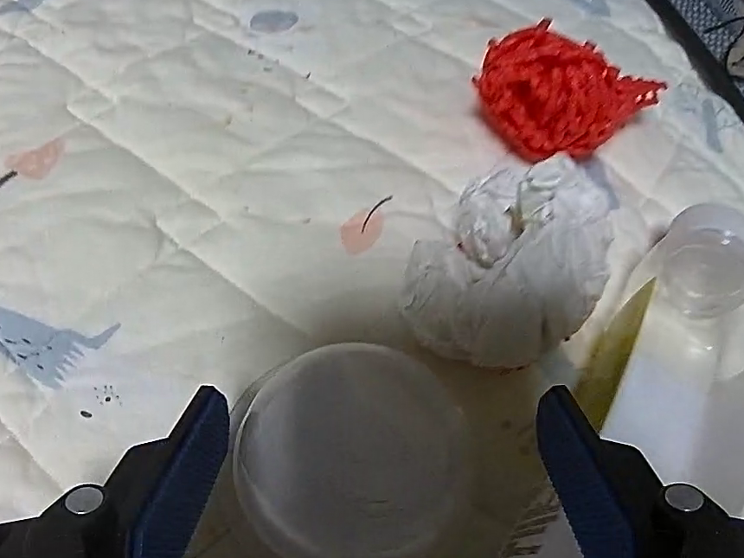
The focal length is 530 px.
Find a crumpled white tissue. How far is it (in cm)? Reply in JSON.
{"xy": [510, 266], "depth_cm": 12.8}
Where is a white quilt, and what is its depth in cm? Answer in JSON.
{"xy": [78, 153], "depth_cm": 17.1}
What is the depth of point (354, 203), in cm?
18.3
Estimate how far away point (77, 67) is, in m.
0.20
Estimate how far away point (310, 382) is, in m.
0.13
